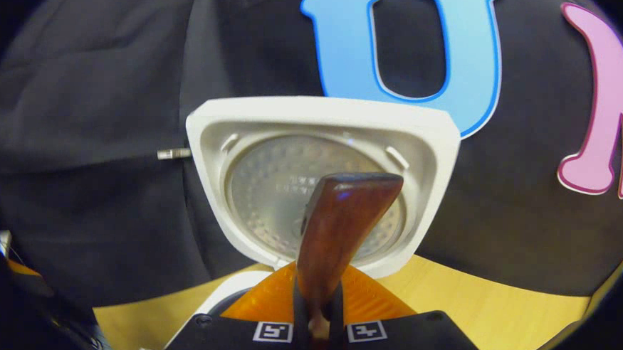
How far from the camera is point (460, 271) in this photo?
0.426 meters

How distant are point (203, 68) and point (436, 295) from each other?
857 mm

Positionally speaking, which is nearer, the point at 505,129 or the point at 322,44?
the point at 505,129

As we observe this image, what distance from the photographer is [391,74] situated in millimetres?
279

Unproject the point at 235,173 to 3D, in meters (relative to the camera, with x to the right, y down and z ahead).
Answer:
(-0.077, -0.001, 0.222)

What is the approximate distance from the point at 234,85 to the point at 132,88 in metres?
0.397

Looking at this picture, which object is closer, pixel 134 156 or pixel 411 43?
pixel 411 43

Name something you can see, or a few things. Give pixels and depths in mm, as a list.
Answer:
- raised lid [323, 127]: 158 mm

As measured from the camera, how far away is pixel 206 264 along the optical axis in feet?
3.017

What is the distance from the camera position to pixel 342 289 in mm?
103

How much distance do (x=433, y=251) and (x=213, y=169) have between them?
1.597ft

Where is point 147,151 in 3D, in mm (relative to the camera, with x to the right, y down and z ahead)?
(-612, -88, 691)

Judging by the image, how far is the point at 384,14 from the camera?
0.222m

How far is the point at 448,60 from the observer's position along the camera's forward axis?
21.6 centimetres

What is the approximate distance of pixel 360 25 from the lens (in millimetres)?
243

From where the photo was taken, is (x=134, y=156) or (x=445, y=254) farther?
(x=134, y=156)

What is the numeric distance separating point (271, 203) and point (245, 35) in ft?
1.403

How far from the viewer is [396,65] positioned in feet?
0.867
